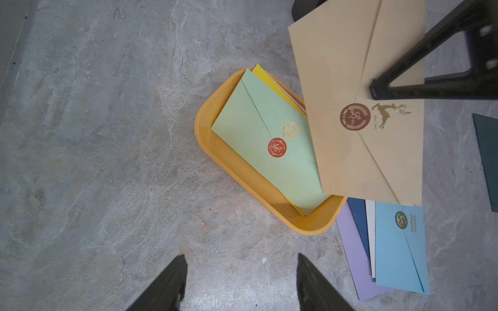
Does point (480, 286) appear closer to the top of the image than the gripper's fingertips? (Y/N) N
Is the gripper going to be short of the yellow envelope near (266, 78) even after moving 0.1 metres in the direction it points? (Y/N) Y
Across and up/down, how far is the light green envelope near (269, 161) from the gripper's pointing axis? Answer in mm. 44 millimetres to the right; 43 millimetres down
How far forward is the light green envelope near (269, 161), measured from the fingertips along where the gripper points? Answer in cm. 19.7 centimetres
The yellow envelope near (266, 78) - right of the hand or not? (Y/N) Y
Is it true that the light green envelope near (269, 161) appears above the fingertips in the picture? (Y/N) Y
